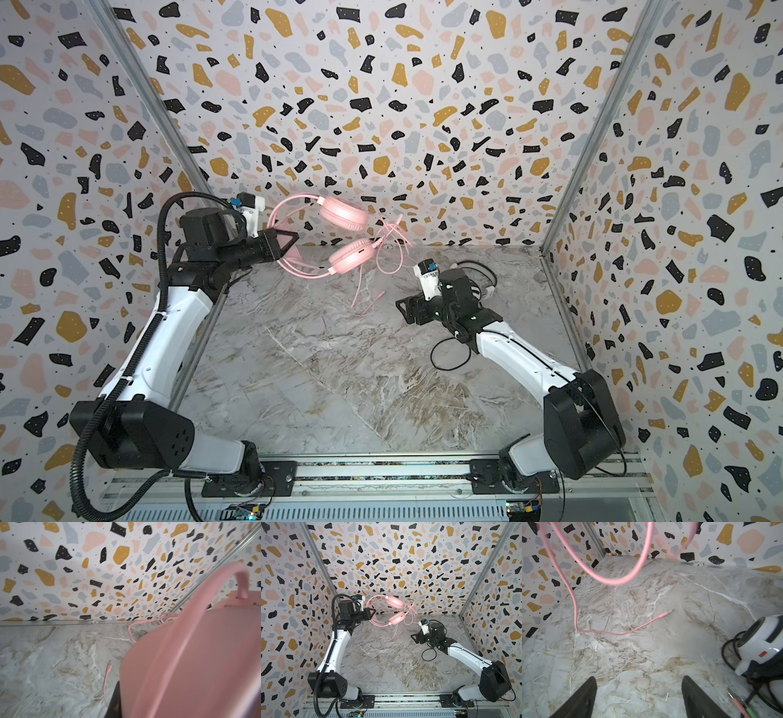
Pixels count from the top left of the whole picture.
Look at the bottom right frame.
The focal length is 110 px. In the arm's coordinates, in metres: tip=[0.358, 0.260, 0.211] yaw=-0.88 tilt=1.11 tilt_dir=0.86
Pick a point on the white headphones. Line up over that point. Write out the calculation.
White headphones: pixel (770, 640)
Going straight down, the gripper lands at: (665, 693)
Offset right in the picture: about 0.171 m
Offset up in the picture: about 0.055 m
Picture right, in the arm's axes = (cos(yaw), sin(yaw)) = (cos(-0.88), sin(-0.88)) = (0.637, -0.771)
Picture up, in the arm's axes = (-sin(yaw), cos(yaw)) = (0.771, 0.637)
Move = offset right * picture right + offset up * picture up = 0.171 * (0.637, -0.771) + 0.055 * (0.771, 0.637) = (0.151, -0.097) m
New position = tip + move = (0.358, 0.260) + (0.151, -0.097) = (0.509, 0.163) m
Distance to move = sqrt(0.151^2 + (-0.097)^2) = 0.179 m
Lined up before moving (within 0.02 m)? 0.179 >= 0.02, so no
